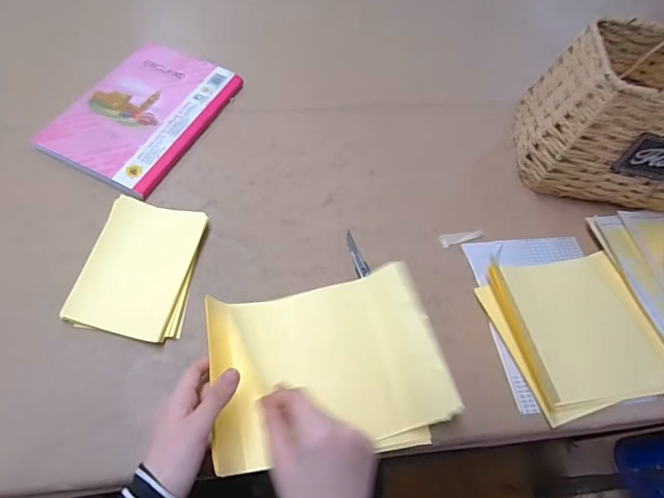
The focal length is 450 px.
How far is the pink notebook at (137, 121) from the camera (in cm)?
63.0
